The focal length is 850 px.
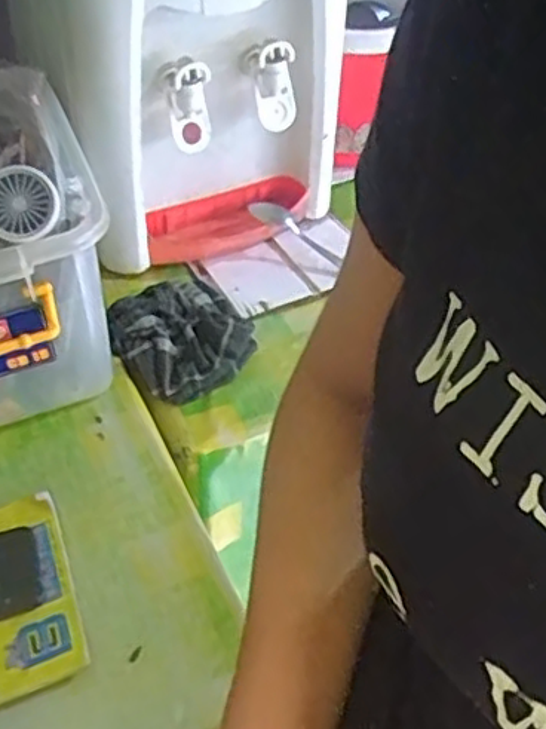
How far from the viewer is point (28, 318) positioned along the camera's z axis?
704 millimetres

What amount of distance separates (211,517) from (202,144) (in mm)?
399

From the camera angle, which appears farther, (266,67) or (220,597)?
(266,67)

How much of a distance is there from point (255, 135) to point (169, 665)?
0.62 meters

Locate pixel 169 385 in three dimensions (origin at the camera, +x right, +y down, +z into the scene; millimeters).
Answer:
(-101, 20, 834)

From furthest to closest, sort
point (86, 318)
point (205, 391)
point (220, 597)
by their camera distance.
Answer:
1. point (205, 391)
2. point (86, 318)
3. point (220, 597)

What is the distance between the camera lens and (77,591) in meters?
0.66

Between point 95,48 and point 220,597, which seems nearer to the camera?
point 220,597

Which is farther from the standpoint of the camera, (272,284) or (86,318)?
(272,284)

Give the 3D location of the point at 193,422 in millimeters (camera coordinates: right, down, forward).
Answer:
(-76, 54, 817)

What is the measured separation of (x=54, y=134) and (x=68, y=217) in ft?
0.73

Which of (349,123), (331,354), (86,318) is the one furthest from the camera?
(349,123)

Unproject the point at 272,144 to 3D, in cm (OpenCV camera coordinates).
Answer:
(-0.1, -27.3, 103.3)

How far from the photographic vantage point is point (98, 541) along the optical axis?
699mm

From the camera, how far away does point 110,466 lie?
2.473 feet

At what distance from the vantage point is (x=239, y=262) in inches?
39.57

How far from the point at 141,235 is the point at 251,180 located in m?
0.16

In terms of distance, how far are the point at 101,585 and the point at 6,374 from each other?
20.2 cm

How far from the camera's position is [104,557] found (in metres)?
0.69

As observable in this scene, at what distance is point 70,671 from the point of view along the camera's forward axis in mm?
623

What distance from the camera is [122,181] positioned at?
0.91 metres

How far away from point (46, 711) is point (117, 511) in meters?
0.17

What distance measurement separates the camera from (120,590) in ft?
2.20
